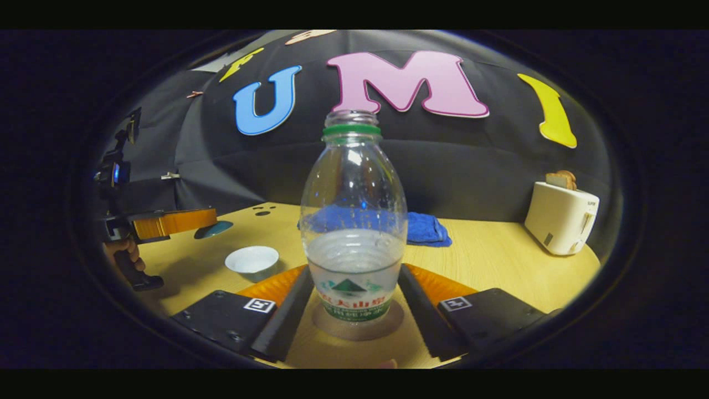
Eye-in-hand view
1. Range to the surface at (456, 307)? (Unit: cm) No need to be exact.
7 cm
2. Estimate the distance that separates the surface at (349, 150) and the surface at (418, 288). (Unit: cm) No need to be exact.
11 cm
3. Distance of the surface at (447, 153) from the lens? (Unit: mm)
381 mm
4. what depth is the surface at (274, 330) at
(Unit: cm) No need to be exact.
6 cm
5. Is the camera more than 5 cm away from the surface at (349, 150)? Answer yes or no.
yes
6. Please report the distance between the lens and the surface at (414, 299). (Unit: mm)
100 mm
